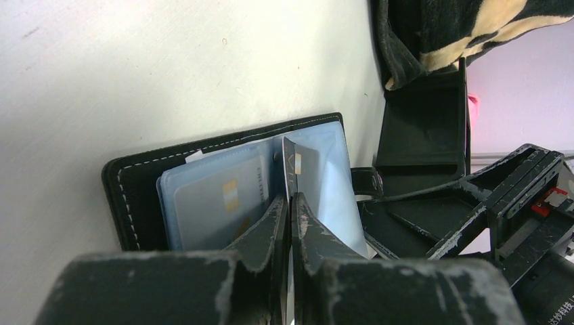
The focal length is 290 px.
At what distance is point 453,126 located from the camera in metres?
0.266

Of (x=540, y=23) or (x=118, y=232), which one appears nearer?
(x=118, y=232)

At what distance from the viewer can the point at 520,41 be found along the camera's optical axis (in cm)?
53.2

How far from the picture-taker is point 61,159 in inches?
3.05

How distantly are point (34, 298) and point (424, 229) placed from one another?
17.5cm

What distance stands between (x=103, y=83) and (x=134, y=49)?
16 mm

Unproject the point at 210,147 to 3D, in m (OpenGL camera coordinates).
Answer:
(-0.033, 0.006, -0.117)

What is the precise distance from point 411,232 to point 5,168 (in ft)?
0.596

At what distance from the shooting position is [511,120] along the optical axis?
0.666 meters

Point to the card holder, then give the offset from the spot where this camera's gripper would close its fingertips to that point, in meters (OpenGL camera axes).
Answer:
(135, 196), offset (-0.047, 0.008, 0.059)

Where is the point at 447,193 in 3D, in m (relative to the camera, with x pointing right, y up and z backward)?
(0.096, -0.019, -0.179)

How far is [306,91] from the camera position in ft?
0.610

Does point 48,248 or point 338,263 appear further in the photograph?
point 48,248

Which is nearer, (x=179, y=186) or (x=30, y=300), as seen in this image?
(x=30, y=300)

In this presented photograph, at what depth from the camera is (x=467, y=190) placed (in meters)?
0.168

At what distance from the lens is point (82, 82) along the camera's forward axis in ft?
0.269

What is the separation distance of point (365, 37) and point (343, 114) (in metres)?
0.101

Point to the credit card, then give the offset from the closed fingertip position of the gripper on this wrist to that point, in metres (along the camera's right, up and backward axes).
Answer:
[291, 166], offset (0.002, 0.017, -0.002)

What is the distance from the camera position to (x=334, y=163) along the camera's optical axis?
189mm
